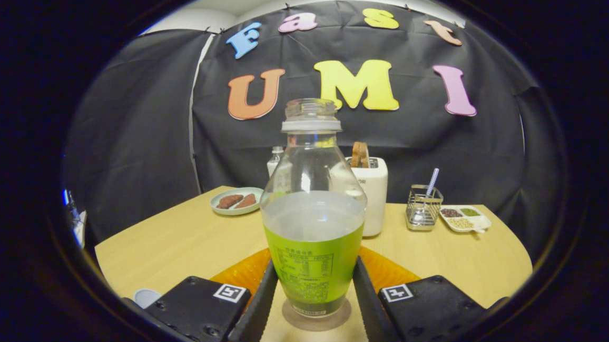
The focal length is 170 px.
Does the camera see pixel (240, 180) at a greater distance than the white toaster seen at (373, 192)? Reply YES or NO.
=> YES
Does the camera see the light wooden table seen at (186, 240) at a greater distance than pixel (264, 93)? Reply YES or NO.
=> NO
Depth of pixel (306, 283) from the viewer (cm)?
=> Approx. 8.8 cm
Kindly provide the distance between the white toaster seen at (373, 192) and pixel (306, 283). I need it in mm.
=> Approx. 255 mm
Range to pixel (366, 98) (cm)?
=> Approx. 56.1 cm
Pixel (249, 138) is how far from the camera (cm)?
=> Approx. 74.1 cm
